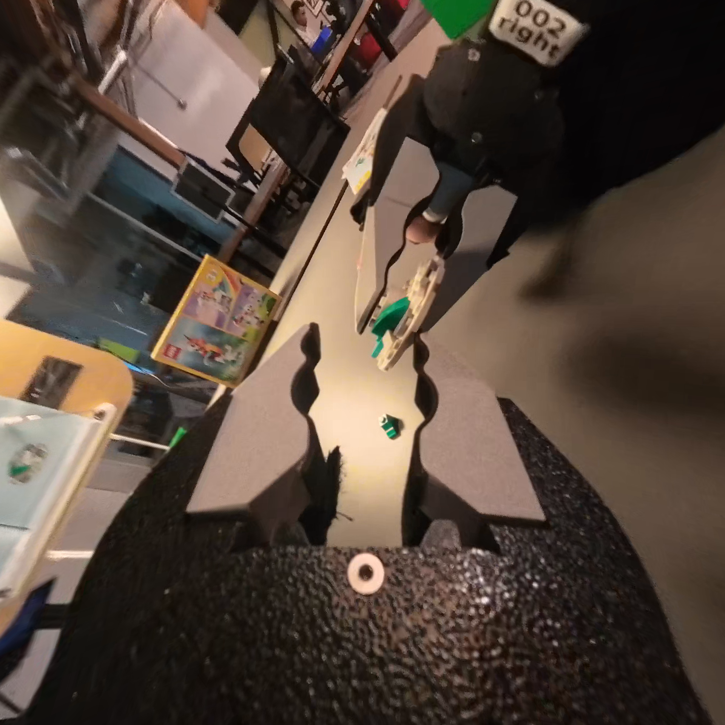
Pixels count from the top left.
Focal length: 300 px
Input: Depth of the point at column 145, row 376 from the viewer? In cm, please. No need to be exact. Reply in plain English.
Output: The point at column 145, row 376 appears at a camera distance of 67 cm.
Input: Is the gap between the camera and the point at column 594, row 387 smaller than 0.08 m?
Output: nope
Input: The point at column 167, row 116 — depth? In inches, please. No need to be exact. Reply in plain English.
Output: The distance from the camera to the point at column 167, row 116 is 190 in.
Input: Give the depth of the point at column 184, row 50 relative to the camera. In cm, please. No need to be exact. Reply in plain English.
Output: The point at column 184, row 50 has a depth from the camera of 470 cm.
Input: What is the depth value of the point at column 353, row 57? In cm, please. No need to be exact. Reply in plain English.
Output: Seen from the camera, the point at column 353, row 57 lies at a depth of 450 cm.
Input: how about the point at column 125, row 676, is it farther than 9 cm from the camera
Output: nope
